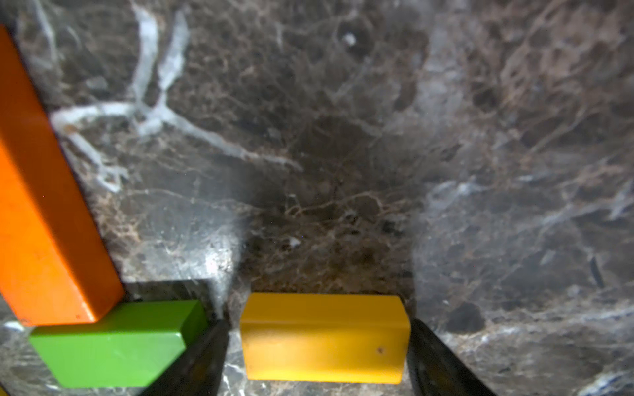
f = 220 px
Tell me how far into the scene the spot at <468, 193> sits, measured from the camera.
7.5 centimeters

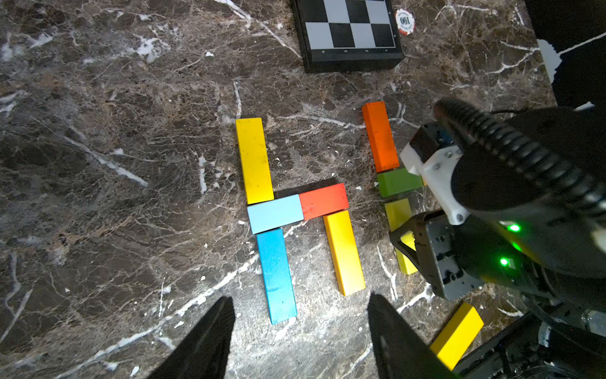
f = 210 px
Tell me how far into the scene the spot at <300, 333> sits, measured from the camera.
24.4 centimeters

